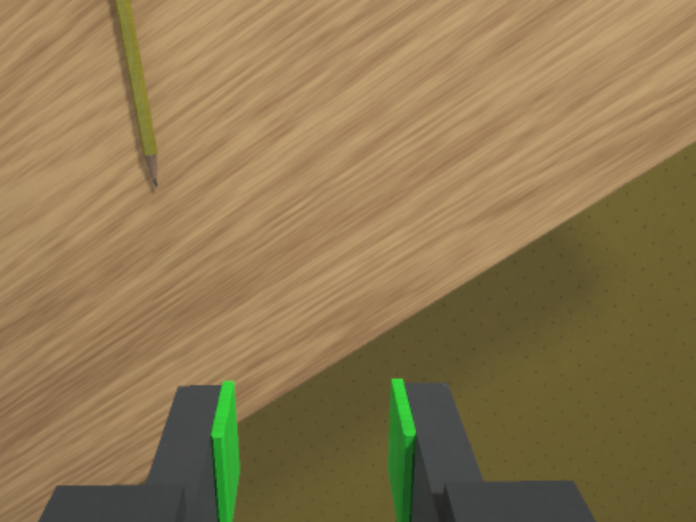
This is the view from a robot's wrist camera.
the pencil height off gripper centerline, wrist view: Up by 57 mm
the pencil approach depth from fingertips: 234 mm
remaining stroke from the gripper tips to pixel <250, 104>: 243 mm
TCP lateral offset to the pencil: Left by 92 mm
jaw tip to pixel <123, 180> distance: 262 mm
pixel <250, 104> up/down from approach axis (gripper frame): Up by 28 mm
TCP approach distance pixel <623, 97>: 250 mm
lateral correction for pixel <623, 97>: Right
